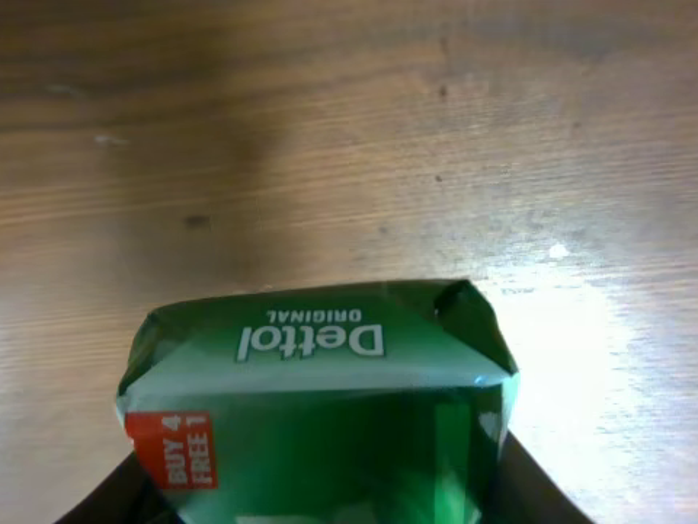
(1) I need the actual distance from the point at (660, 368) to the point at (31, 166), not the on-screen one. (Unit: m)
Solution: 0.236
(2) Work out how far the point at (361, 169) is from the camera's viewpoint. (Unit: m)
Solution: 0.152
(3) how far apart the point at (290, 95) and the point at (37, 141)
(Unit: m)
Solution: 0.082
(4) Estimate the camera's range to the point at (660, 368). (Unit: m)
Solution: 0.190
(5) What's the distance from my viewpoint to the point at (37, 141) in m?
Solution: 0.140
